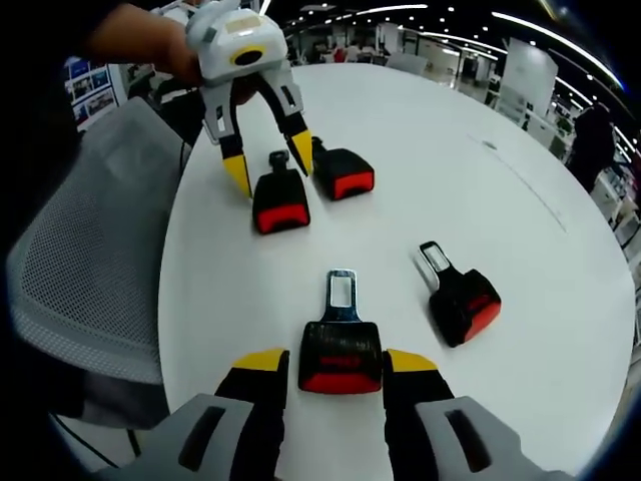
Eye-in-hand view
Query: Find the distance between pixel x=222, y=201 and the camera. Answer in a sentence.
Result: The depth is 0.242 meters.
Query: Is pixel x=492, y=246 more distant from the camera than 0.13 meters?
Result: yep
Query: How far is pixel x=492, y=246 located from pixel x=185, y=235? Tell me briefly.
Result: Close to 0.359 meters.
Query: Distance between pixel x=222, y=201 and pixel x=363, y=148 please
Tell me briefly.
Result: About 0.217 meters.
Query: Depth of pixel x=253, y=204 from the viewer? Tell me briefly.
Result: 0.196 meters.
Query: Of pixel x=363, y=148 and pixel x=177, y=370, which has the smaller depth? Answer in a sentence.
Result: Pixel x=177, y=370 is in front.
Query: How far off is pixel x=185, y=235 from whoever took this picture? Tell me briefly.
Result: Close to 0.213 meters.
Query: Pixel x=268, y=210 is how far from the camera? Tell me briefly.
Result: Approximately 0.188 meters.
